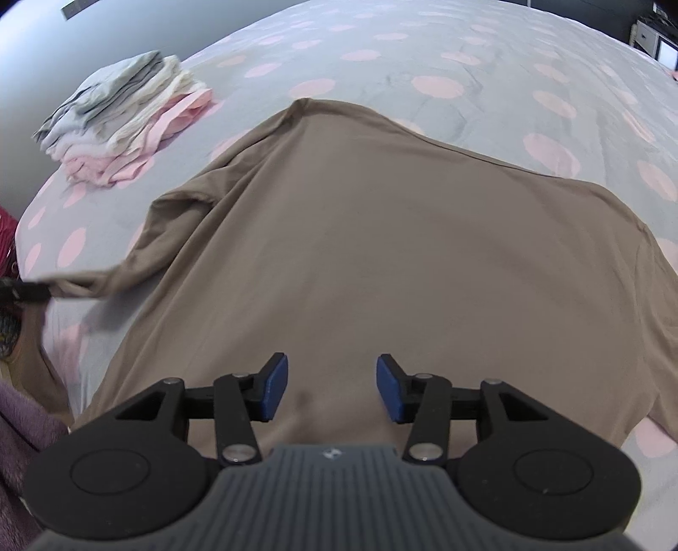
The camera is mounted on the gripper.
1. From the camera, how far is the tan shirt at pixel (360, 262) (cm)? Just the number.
22.9
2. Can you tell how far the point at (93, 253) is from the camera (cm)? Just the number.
31.9
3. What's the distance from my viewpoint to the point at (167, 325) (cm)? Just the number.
23.3
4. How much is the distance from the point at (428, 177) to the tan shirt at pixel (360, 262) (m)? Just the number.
0.107
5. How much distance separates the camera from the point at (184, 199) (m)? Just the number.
0.271
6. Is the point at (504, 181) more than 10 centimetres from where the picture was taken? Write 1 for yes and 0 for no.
1
